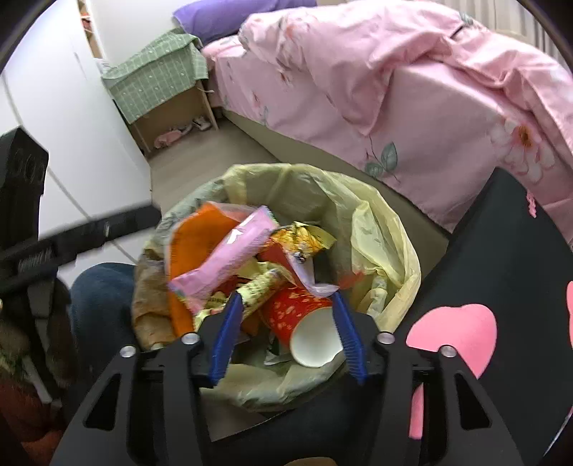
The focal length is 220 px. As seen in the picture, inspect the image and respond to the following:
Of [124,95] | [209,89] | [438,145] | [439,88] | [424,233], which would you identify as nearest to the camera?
[439,88]

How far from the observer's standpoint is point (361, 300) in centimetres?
15.0

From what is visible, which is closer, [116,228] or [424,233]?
[116,228]

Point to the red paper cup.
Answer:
[304,322]

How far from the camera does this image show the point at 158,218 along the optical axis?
17.3cm

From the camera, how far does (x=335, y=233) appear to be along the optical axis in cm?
20.6

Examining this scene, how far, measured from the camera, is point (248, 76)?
713 millimetres

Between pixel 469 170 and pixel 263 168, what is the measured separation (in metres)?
0.301

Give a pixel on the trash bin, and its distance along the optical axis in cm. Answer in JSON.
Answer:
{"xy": [387, 251], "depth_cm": 14.4}

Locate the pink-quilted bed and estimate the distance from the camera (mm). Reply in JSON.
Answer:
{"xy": [394, 89], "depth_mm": 275}

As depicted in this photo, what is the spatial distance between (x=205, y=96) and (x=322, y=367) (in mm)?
1599

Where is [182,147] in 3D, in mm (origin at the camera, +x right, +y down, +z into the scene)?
(-757, -673, 1370)

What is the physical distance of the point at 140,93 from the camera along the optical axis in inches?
36.06

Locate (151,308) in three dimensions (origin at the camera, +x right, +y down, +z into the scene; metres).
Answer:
(-0.112, 0.056, 0.152)

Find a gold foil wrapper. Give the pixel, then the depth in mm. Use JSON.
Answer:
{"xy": [304, 240], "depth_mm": 204}

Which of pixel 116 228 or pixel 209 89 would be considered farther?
pixel 209 89

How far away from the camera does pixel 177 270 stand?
0.563 ft

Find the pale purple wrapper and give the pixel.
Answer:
(308, 276)

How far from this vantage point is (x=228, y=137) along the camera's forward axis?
1.289 metres

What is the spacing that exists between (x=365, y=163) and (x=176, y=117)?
159.5 cm

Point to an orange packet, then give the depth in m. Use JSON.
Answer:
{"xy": [201, 243], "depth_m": 0.184}

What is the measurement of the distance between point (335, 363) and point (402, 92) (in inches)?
15.09

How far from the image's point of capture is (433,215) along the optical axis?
0.354 m
